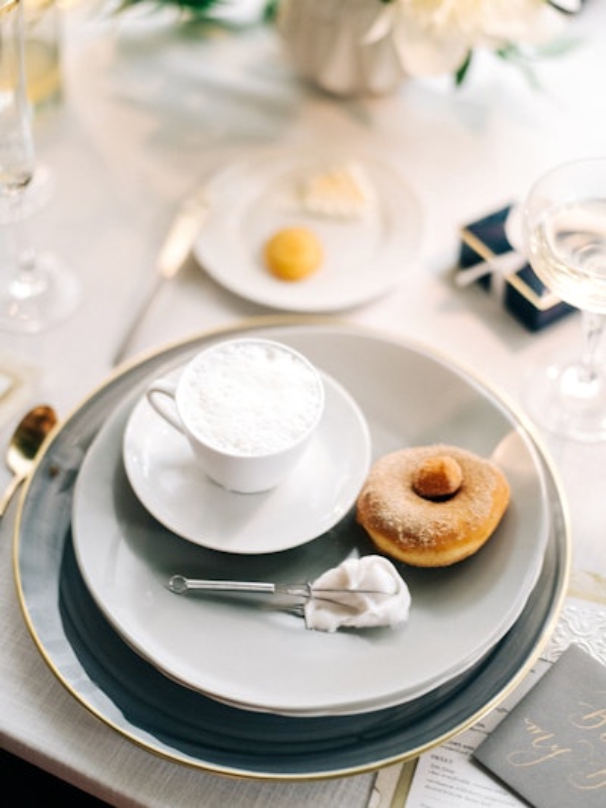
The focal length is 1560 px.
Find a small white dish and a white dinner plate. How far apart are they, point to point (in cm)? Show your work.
Small white dish: at (259, 511), depth: about 91.5 cm
White dinner plate: at (278, 635), depth: about 87.5 cm
Gap across the image: about 6.8 cm
Depth gap = 91.5 - 87.5 = 4.0 cm
Total distance = sqrt(gap across the image^2 + depth gap^2) = sqrt(6.8^2 + 4.0^2) = 7.9 cm
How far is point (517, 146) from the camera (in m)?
1.223
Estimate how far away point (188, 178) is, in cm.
120.1
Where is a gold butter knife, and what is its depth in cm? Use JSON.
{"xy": [168, 259], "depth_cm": 111.6}
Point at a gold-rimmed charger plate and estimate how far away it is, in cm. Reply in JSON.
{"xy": [202, 714], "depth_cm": 84.7}
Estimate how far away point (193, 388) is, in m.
0.920
